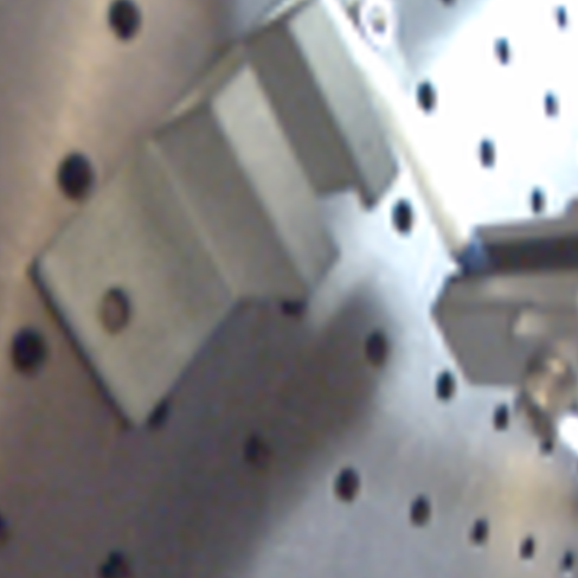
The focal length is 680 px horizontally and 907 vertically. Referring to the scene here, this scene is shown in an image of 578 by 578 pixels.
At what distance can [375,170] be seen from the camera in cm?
11.8

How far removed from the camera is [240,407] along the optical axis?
13.3 cm

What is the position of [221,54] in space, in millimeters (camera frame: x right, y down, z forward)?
(-13, -35, 130)

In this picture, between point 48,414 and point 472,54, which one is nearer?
point 48,414

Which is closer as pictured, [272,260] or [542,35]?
[272,260]

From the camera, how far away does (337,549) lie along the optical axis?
0.478ft

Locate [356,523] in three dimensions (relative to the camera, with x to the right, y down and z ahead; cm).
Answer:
(1.5, 4.0, 14.9)

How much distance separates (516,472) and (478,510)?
0.018 m

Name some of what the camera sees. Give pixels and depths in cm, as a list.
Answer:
- angled grey bracket (208,189): 11.3 cm

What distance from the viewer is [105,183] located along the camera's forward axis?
0.116m

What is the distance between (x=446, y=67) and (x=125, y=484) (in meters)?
0.108

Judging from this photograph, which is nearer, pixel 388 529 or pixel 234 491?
pixel 234 491

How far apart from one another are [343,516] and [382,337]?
3.2 centimetres

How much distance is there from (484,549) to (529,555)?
0.081 feet

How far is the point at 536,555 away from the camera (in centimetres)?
18.8

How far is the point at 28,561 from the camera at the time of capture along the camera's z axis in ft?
0.357

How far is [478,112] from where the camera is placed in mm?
171

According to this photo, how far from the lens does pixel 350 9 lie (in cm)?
14.2
